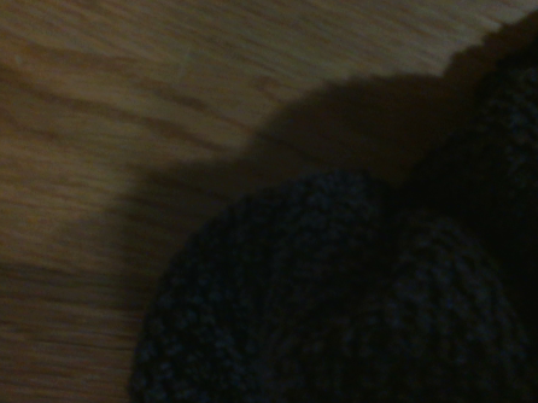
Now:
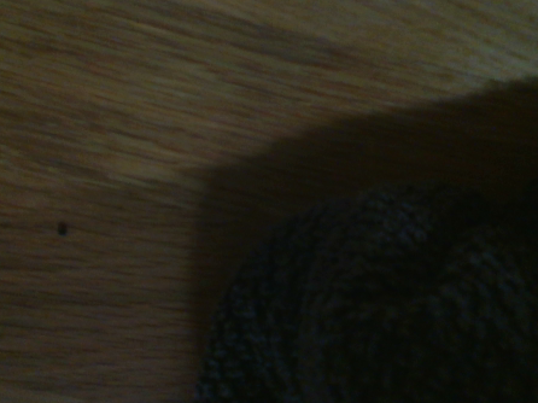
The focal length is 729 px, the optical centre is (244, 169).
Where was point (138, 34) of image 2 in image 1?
out of view
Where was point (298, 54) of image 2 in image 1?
[121, 299]
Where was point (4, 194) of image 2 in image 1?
out of view
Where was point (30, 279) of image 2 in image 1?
out of view
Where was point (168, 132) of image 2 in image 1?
out of view
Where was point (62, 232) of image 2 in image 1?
out of view
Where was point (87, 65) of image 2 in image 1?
out of view
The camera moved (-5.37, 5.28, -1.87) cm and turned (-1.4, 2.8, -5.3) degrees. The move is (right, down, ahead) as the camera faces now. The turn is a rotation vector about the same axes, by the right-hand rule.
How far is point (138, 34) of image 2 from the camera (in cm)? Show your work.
In image 1: out of view, so can't triangulate
Depth by eye ≈ 18.5 cm
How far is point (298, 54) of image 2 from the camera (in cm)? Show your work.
In image 1: (121, 299)
Lens distortion: small
With the camera's turn undone = (121, 299) rotated by (1.4, -2.8, 5.3) degrees = (74, 268)
Shift in x = 74 - 298 = -224 px
Pixels from centre = 74 - 244 = -170 px
Depth = (focal length · move right - pixels from centre · move ahead) / shift = (729 · (-5.37) - (-170) · (-1.87)) / (-224) = (-3914.73 - 317.9) / (-224) = -4232.63 / (-224) = 18.9 cm
